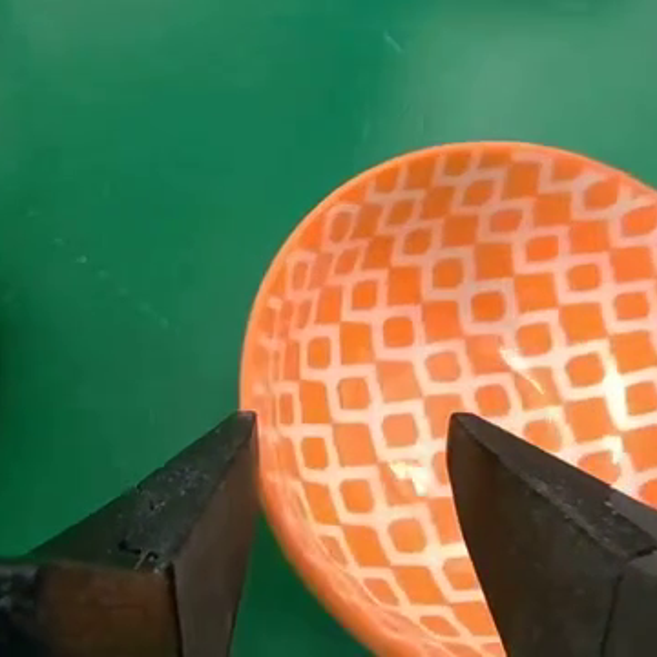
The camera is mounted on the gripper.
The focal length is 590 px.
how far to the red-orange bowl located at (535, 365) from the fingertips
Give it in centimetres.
8.3 centimeters
